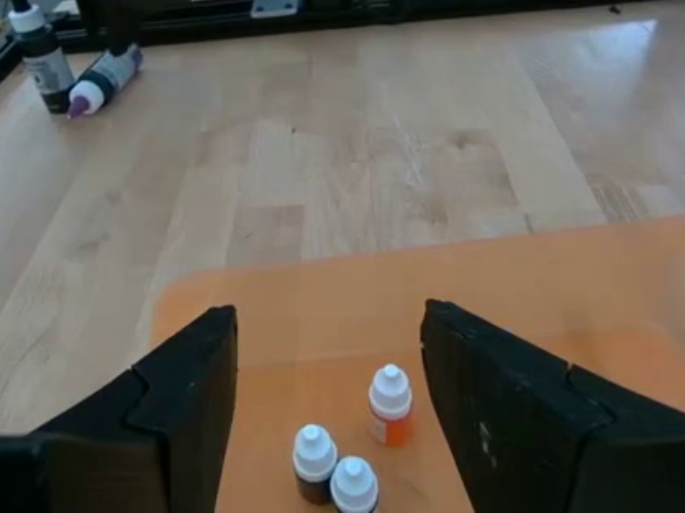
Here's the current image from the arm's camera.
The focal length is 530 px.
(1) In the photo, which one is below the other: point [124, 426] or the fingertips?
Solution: Point [124, 426].
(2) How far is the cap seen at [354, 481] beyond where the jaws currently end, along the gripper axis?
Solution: 0.053 metres.
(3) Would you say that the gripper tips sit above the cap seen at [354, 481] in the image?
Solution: Yes.
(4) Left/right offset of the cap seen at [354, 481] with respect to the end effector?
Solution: Right 0.018 metres.
